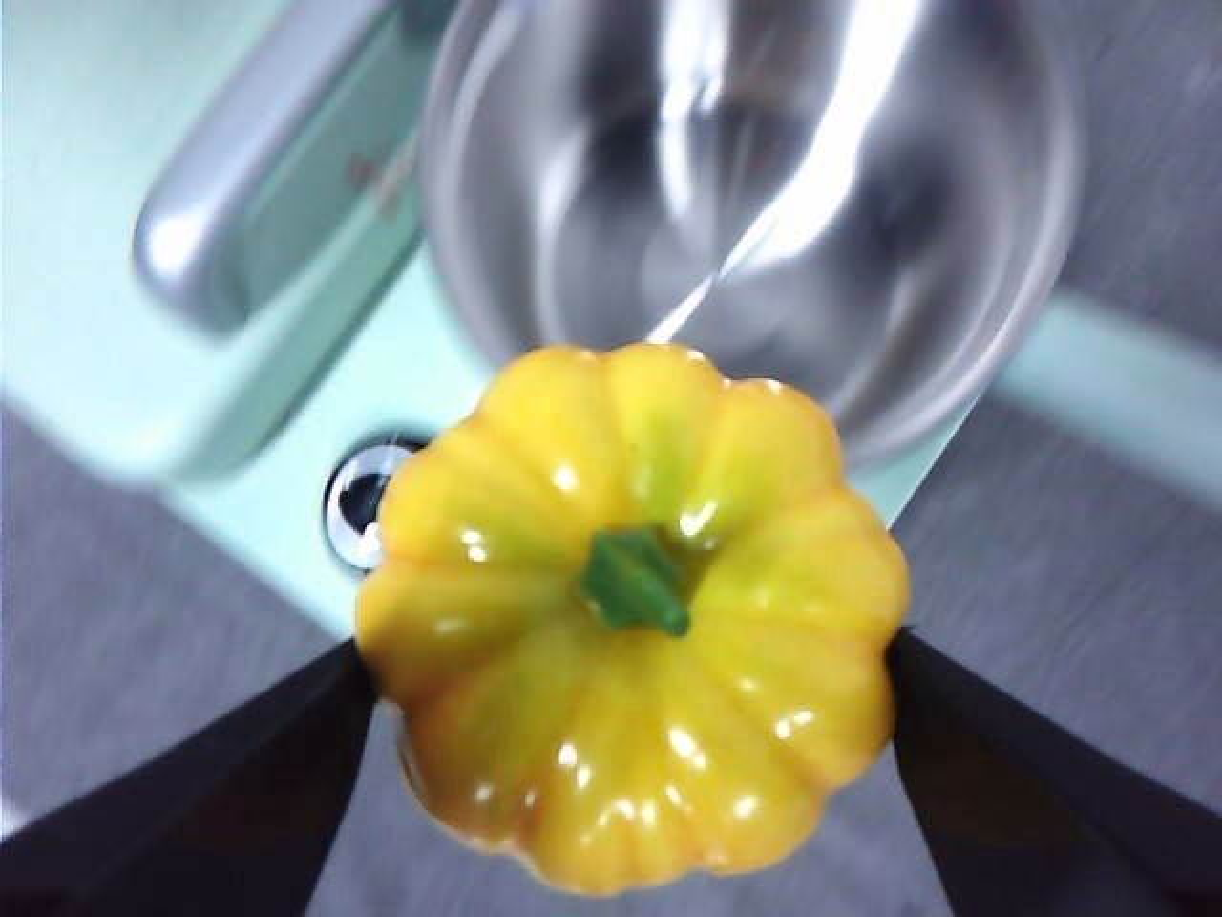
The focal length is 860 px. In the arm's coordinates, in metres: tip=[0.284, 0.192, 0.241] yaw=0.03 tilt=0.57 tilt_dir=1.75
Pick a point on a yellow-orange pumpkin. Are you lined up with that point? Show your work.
Yellow-orange pumpkin: at (631, 612)
Spot straight below the gripper: (633, 662)
Offset right in the picture: about 0.001 m
Offset up in the picture: about 0.007 m
Picture right, in the arm's axes = (cos(yaw), sin(yaw)) = (cos(0.03), sin(0.03)) = (1.000, 0.030)
Picture up, in the arm's axes = (-sin(yaw), cos(yaw)) = (-0.030, 1.000)
Move = offset right * picture right + offset up * picture up = 0.001 * (1.000, 0.030) + 0.007 * (-0.030, 1.000) = (0.001, 0.007) m
New position = tip + move = (0.284, 0.192) + (0.001, 0.007) = (0.285, 0.199) m
Length of the move = sqrt(0.001^2 + 0.007^2) = 0.007 m
Lined up (within 0.02 m)? 0.007 < 0.02, so yes
